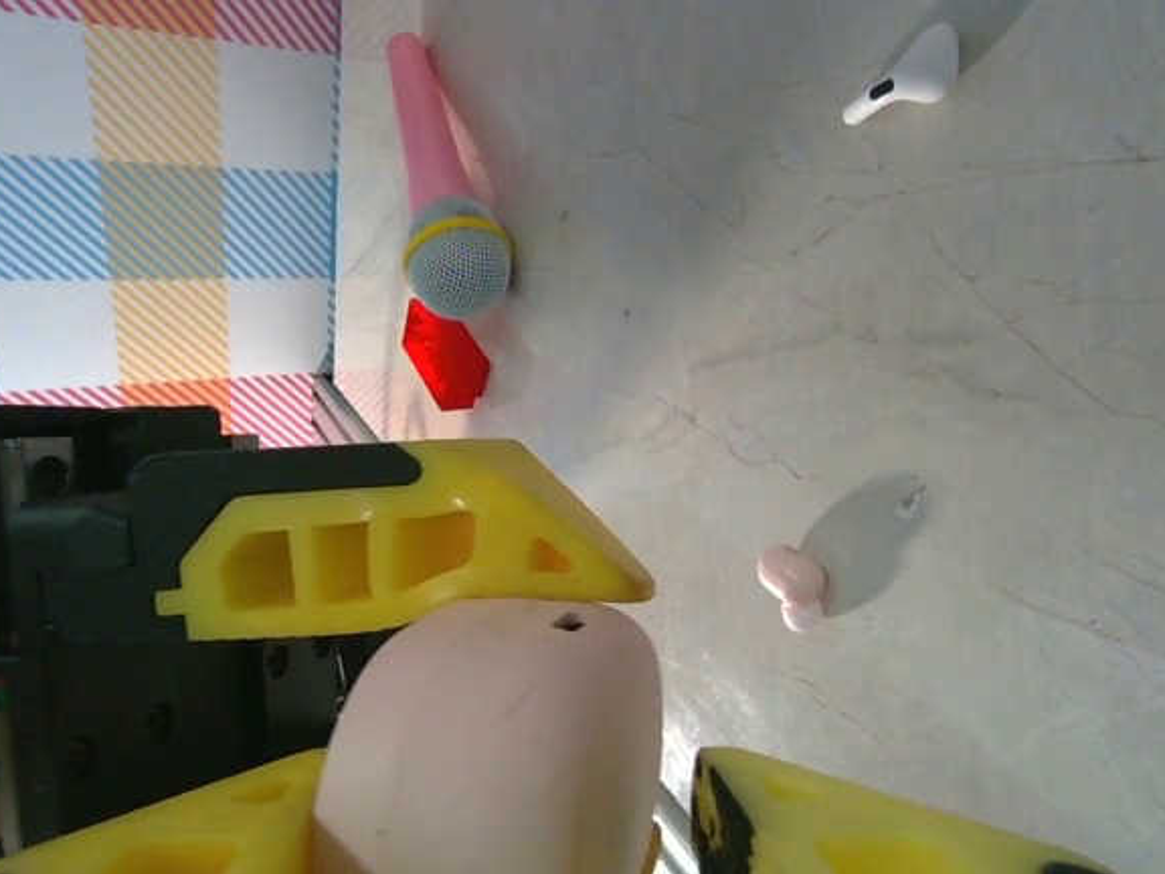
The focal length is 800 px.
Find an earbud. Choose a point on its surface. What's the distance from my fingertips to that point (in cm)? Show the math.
Where the fingertips would meet: pixel (525, 788), depth ≈ 9.3 cm
Earbud: pixel (789, 575), depth ≈ 24.3 cm
Ahead = object depth − fingertip depth = 24.3 − 9.3 = 15.0 cm
Right of the fingertips ≈ 8.3 cm
Down from the fingertips ≈ -0.8 cm
Distance = √(ahead² + right² + down²) = √(15.0² + 8.3² + (-0.8)²) = 17.2 cm
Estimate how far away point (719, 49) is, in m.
0.253
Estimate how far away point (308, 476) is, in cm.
10.5
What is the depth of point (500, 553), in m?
0.105
